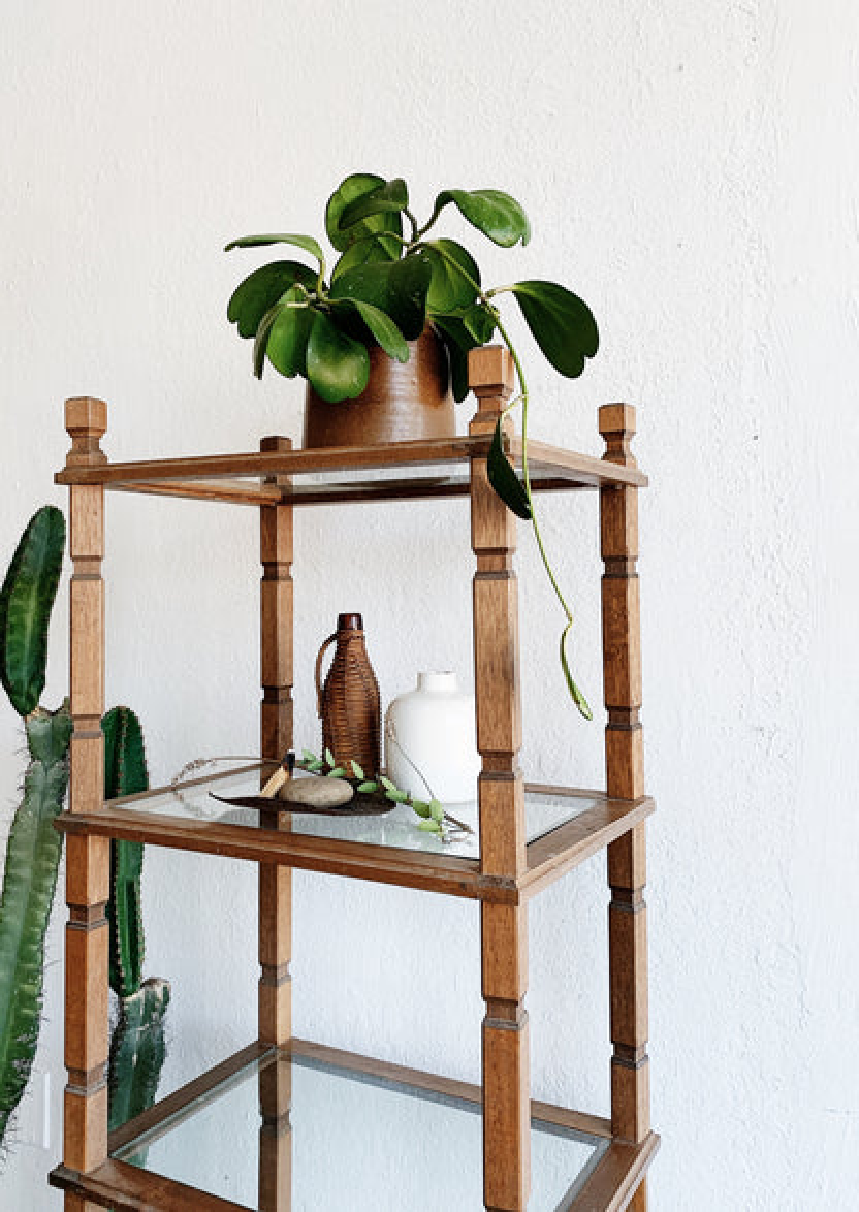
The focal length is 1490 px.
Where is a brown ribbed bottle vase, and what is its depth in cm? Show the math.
Pixel: (350, 698)
Edge pixels: (341, 616), (368, 777)
Size in pixels = sqrt((368 - 341)^2 + (777 - 616)^2) = 163 px
Actual size: about 20.1 cm
Distance = focal length * actual size / size in pixels = 1490 * 20.1 / 163 = 183.7 cm
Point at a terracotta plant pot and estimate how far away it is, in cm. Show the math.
Pixel: (389, 401)
Edge pixels: (302, 442), (449, 376)
Size in pixels = sqrt((449 - 302)^2 + (442 - 376)^2) = 161 px
Actual size: about 17.8 cm
Distance = focal length * actual size / size in pixels = 1490 * 17.8 / 161 = 164.7 cm
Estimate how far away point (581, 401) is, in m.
1.994
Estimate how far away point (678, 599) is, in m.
1.936
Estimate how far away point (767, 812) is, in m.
1.884
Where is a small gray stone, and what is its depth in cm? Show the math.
Pixel: (316, 791)
Edge pixels: (279, 791), (354, 793)
Size in pixels = sqrt((354 - 279)^2 + (793 - 791)^2) = 75 px
Actual size: about 8.7 cm
Distance = focal length * actual size / size in pixels = 1490 * 8.7 / 75 = 172.8 cm
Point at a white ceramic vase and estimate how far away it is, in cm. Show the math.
Pixel: (434, 740)
Edge pixels: (426, 674), (442, 802)
Size in pixels = sqrt((442 - 426)^2 + (802 - 674)^2) = 129 px
Actual size: about 14.9 cm
Distance = focal length * actual size / size in pixels = 1490 * 14.9 / 129 = 172.1 cm
